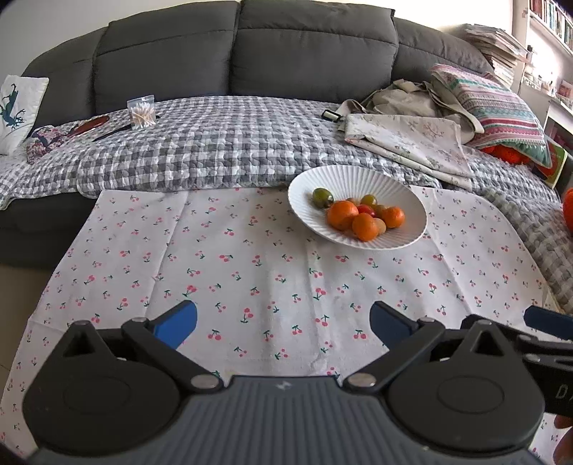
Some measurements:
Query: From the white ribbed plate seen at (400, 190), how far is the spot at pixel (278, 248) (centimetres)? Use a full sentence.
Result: The white ribbed plate seen at (400, 190) and the spot at pixel (278, 248) sit about 24.0 centimetres from each other.
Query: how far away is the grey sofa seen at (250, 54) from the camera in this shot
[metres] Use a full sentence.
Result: Seen from the camera, the grey sofa seen at (250, 54) lies at a depth of 0.762 metres.
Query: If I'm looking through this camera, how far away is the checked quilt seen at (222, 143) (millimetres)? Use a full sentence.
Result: The depth of the checked quilt seen at (222, 143) is 466 millimetres.
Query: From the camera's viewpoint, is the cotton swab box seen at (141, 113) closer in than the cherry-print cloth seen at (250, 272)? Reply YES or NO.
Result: NO.
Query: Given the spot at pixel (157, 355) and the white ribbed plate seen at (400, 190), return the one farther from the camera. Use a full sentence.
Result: Checking the spot at pixel (157, 355) against the white ribbed plate seen at (400, 190), the farther from the camera turns out to be the white ribbed plate seen at (400, 190).
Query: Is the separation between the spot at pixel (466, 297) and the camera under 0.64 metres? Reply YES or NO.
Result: YES.
